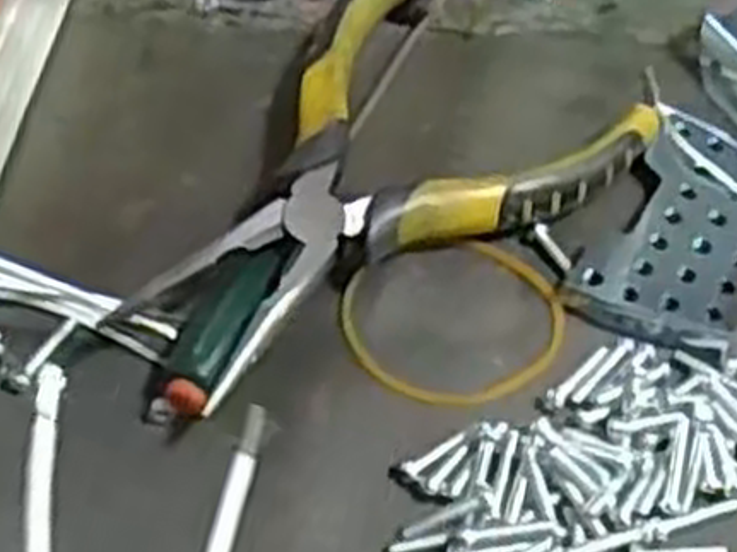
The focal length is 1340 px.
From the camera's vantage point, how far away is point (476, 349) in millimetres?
340

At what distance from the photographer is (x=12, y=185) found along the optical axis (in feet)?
1.23

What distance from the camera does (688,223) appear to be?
354 millimetres

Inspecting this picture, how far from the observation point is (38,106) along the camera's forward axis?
0.39m

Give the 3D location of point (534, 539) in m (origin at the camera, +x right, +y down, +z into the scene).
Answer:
(0.038, 0.060, 0.306)

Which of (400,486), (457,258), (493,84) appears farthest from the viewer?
(493,84)

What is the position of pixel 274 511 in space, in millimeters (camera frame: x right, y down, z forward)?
(-21, 54, 312)

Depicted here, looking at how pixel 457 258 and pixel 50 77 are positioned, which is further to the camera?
pixel 50 77

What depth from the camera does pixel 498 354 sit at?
1.112ft

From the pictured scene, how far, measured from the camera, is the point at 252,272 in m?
0.34

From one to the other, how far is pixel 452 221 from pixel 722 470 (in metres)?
0.09

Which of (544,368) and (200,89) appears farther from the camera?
(200,89)

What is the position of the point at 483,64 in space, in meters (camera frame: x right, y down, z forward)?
(0.034, -0.064, 0.397)

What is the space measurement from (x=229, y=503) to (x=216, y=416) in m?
0.09

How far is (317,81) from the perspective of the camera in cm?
36.0

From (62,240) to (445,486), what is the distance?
0.409 ft

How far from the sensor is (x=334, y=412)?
32.9 cm

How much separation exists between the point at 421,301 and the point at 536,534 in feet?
0.23

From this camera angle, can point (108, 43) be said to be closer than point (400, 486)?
No

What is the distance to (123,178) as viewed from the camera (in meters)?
0.38

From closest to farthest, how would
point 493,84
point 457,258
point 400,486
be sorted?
point 400,486 → point 457,258 → point 493,84

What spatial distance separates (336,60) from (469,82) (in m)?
0.05

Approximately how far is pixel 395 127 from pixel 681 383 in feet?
0.37
